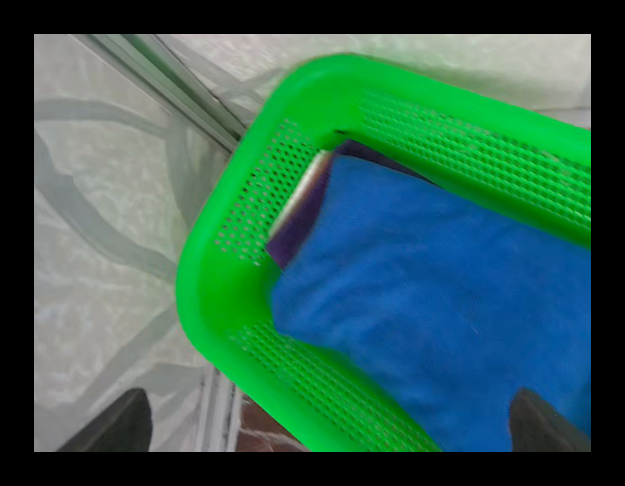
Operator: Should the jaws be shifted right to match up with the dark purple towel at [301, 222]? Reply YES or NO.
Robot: NO
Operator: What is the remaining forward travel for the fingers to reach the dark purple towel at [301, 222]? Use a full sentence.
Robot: To be level with the dark purple towel at [301, 222], the gripper must still advance 246 mm.
